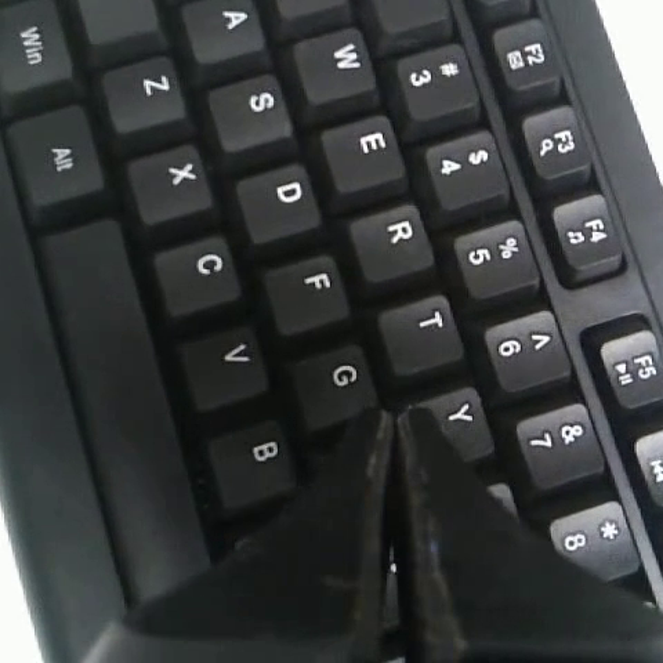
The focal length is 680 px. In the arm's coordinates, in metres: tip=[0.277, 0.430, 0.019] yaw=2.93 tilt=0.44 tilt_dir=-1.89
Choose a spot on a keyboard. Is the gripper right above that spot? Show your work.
Keyboard: at (243, 224)
Going straight down, the gripper lands at: (390, 484)
Offset right in the image: about -0.030 m
Offset up in the image: about 0.050 m
Image right, in the arm's axes = (cos(yaw), sin(yaw)) = (cos(2.93), sin(2.93)) = (-0.978, 0.210)
Image up, in the arm's axes = (-sin(yaw), cos(yaw)) = (-0.210, -0.978)
Move = offset right * image right + offset up * image up = -0.030 * (-0.978, 0.210) + 0.050 * (-0.210, -0.978) = (0.019, -0.055) m
Target = tip + move = (0.277, 0.430) + (0.019, -0.055) = (0.296, 0.375) m
Distance to move = sqrt(0.019^2 + (-0.055)^2) = 0.058 m
Lined up (within 0.02 m)? 0.058 >= 0.02, so no
